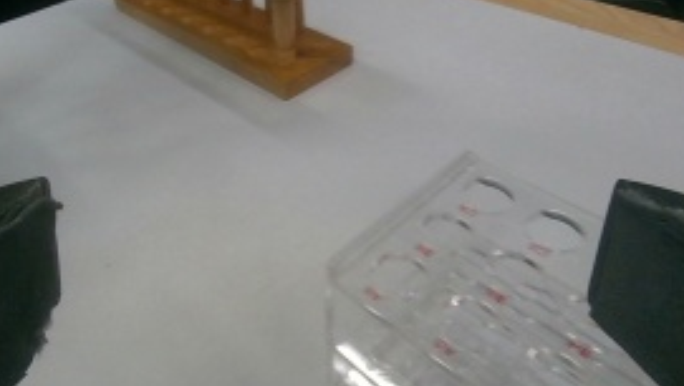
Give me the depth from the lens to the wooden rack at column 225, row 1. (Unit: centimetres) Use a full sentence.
In this image, the depth of the wooden rack at column 225, row 1 is roughly 45.3 centimetres.
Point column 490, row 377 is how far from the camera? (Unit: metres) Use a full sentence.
The distance between the lens and point column 490, row 377 is 0.148 metres.
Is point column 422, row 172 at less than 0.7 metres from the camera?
Yes
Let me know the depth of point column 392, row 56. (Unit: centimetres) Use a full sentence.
Point column 392, row 56 sits 41.2 centimetres from the camera.
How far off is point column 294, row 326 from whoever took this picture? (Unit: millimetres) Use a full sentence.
Measured from the camera, point column 294, row 326 is 239 millimetres away.
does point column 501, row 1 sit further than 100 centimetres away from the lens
No
